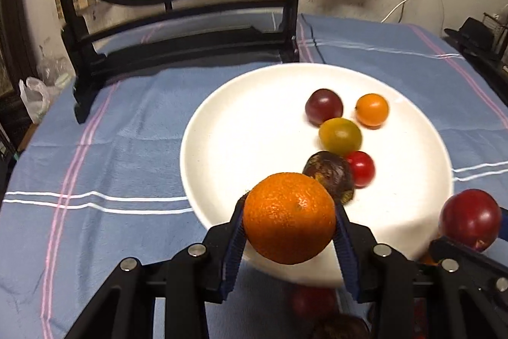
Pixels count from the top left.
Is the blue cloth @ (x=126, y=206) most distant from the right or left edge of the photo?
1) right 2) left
1
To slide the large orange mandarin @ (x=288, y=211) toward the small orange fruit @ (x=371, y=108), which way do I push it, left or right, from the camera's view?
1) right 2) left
1
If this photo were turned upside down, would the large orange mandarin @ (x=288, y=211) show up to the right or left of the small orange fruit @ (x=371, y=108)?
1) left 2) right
2
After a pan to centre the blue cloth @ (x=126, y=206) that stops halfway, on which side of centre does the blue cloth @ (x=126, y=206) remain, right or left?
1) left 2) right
1
